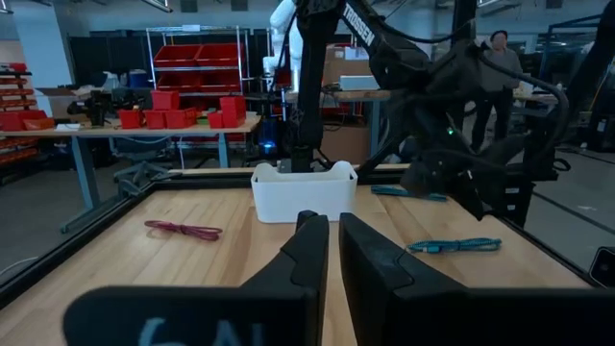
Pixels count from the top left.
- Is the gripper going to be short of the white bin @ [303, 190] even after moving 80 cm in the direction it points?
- No
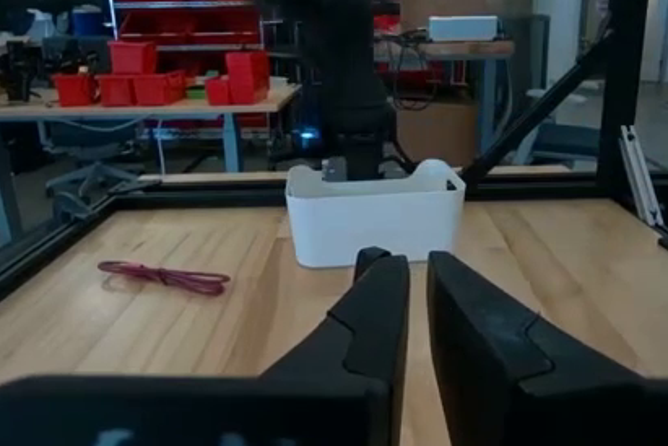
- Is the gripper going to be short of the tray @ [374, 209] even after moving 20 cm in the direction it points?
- Yes
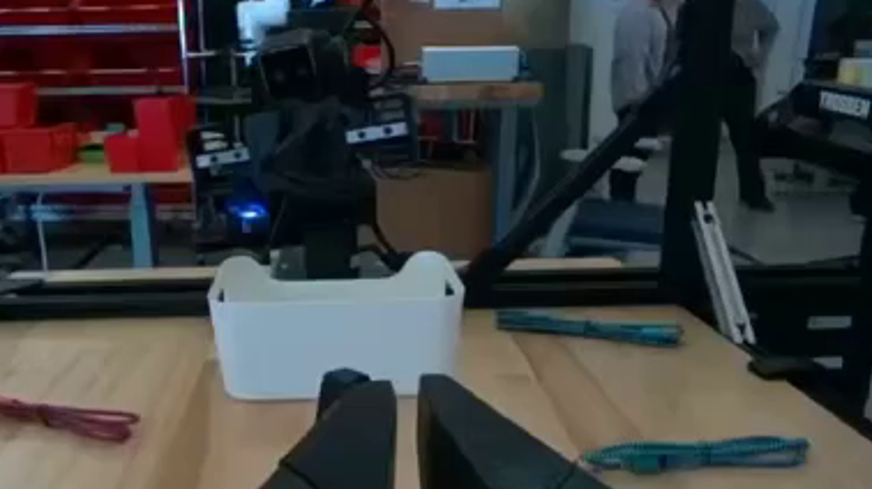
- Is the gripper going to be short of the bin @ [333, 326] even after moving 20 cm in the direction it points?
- Yes
